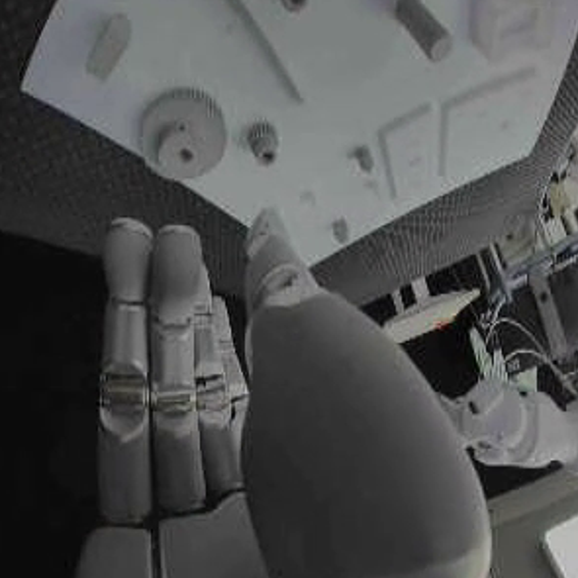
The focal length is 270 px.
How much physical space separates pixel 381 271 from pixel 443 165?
0.991 ft

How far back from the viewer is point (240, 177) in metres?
0.226

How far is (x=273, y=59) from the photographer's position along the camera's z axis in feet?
0.478

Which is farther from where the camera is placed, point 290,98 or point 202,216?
point 202,216

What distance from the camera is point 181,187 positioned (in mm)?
215

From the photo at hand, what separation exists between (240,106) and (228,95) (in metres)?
0.012

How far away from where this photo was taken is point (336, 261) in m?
0.445

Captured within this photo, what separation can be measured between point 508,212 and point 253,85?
564 mm

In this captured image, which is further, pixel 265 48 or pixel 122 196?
pixel 122 196

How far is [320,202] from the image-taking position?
0.292 m

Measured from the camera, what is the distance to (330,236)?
0.360 meters

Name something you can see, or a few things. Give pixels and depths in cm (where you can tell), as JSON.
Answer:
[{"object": "smaller gear", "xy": [261, 140], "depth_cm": 19.5}, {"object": "short cylinder", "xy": [422, 26]}]

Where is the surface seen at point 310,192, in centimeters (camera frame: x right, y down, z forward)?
(2.2, -8.1, 27.2)

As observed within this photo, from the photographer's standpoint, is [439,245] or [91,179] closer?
[91,179]

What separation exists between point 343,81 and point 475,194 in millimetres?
326

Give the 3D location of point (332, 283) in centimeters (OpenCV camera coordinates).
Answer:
(8.7, -1.0, 52.8)

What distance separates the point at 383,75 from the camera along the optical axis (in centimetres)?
16.8

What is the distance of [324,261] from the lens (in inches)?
17.18
